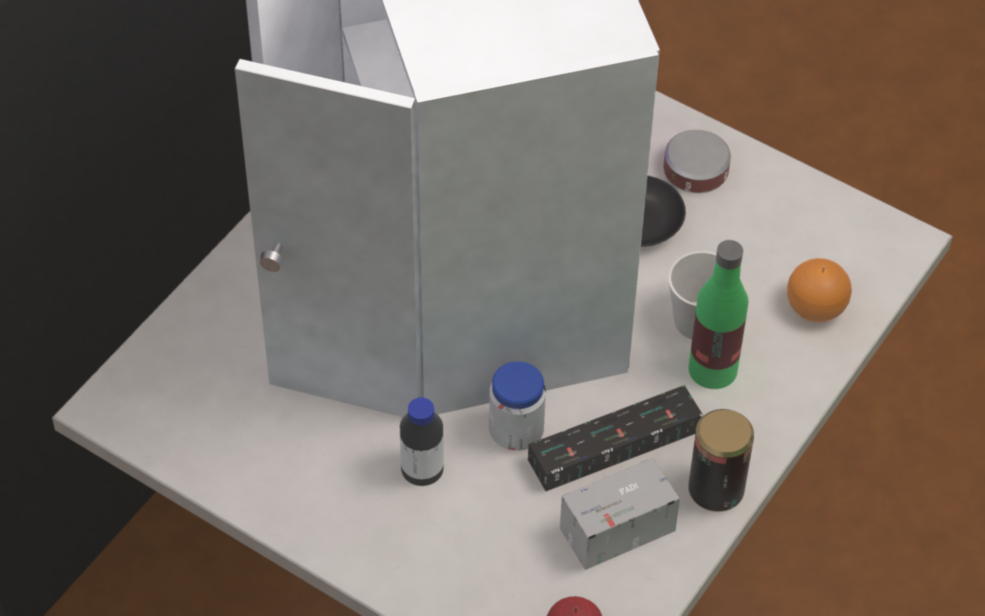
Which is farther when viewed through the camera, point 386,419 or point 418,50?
point 386,419

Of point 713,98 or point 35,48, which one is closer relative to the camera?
point 35,48

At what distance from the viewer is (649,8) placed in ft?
14.085

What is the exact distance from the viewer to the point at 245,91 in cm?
245.7

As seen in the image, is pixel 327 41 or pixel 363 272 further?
pixel 327 41

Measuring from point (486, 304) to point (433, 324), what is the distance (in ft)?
0.211

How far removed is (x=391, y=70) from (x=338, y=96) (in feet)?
1.277

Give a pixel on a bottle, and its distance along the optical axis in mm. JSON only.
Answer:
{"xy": [719, 321], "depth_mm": 2772}

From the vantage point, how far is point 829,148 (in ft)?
13.431

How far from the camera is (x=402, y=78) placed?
279.5 cm

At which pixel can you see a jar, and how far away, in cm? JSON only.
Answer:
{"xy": [517, 406], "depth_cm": 274.7}

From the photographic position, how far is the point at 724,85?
4180 millimetres

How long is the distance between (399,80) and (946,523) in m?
1.306

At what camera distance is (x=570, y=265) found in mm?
2691

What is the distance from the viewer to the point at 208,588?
11.660ft

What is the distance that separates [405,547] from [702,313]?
43.8cm

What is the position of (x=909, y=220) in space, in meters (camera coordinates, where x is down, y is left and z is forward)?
(-0.111, -0.532, 3.043)

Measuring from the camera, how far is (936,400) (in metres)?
3.776

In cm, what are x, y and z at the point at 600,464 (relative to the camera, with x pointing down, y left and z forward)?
(18.3, -12.7, 279.5)
